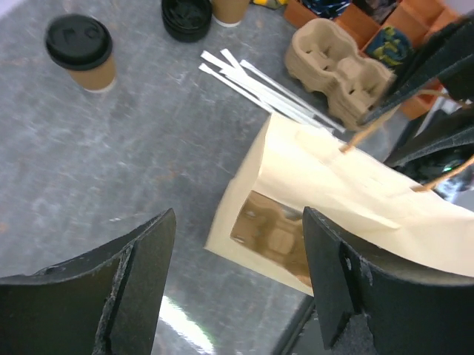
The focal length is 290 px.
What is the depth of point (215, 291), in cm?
45.2
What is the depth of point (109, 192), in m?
0.459
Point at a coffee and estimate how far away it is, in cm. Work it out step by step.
Location: (79, 44)
Edge pixels: (67, 70), (105, 28)
Size in the image = sqrt((105 - 67)**2 + (70 - 28)**2) = 57 px
Actual size ~ 8.2 cm
Depth = focal length * actual size / size in the image = 290 * 8.2 / 57 = 41.7 cm
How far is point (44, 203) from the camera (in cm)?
43.8
